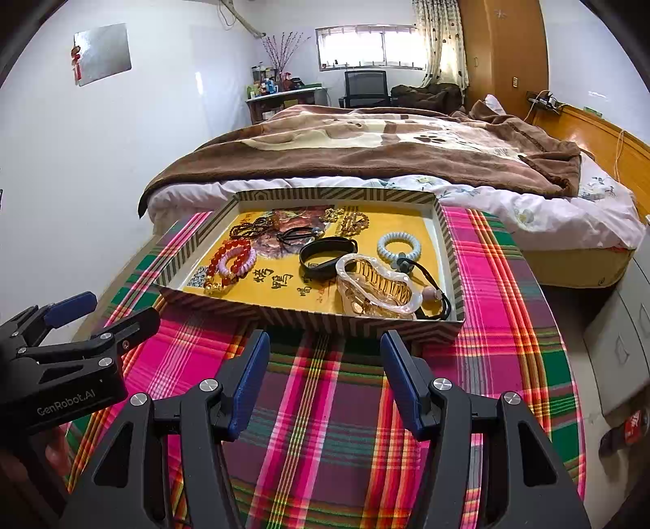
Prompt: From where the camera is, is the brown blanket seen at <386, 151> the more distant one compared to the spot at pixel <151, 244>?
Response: No

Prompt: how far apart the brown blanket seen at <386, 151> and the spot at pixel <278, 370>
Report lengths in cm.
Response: 75.1 cm

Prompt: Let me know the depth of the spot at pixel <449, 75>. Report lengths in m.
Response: 1.658 m

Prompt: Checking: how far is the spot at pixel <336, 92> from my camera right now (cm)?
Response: 215.1 cm

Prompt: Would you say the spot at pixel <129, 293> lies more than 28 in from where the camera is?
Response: No

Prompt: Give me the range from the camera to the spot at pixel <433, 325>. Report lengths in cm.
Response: 17.8 cm

